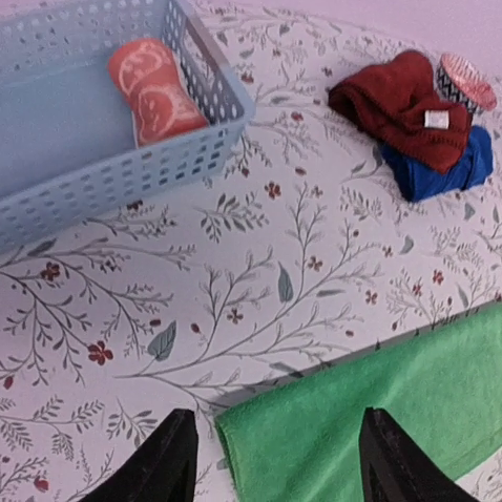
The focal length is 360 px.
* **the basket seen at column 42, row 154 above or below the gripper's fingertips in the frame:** above
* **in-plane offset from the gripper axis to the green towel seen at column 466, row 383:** 7.5 inches to the right, 6.9 inches down
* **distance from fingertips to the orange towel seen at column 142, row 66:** 11.5 inches
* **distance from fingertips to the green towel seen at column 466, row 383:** 11.9 inches
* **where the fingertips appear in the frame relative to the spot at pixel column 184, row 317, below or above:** below
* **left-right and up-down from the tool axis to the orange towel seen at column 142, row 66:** 4.6 inches to the left, 4.4 inches up
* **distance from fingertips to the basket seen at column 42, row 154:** 12.1 inches
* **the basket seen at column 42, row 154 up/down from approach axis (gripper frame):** 1.8 inches up
